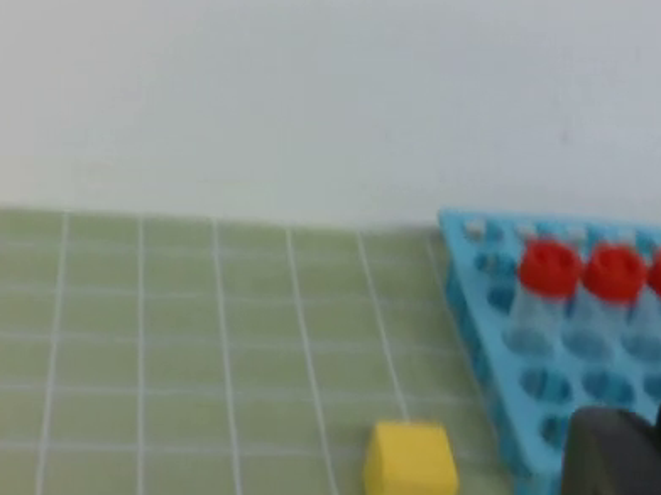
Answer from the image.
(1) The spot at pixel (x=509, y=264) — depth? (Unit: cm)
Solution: About 67 cm.
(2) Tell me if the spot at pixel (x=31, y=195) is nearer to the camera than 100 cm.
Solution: yes
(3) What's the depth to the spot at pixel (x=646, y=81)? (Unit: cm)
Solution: The spot at pixel (x=646, y=81) sits about 72 cm away.
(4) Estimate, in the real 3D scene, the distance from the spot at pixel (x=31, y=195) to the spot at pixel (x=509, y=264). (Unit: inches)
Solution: Roughly 13 in in a straight line.
